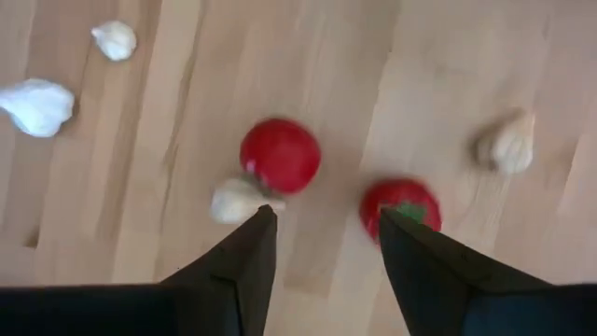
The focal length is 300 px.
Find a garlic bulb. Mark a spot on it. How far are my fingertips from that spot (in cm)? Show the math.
Where the fingertips would meet: pixel (329, 221), depth ≈ 10.9 cm
Garlic bulb: pixel (38, 102), depth ≈ 28.5 cm
Ahead = object depth − fingertip depth = 28.5 − 10.9 = 17.6 cm
Right of the fingertips ≈ -26.0 cm
Down from the fingertips ≈ -8.3 cm
Total distance = √(ahead² + right² + down²) = √(17.6² + (-26.0)² + (-8.3)²) = 32.5 cm
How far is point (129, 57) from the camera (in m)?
0.313
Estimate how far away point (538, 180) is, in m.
0.280
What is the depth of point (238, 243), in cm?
7.6
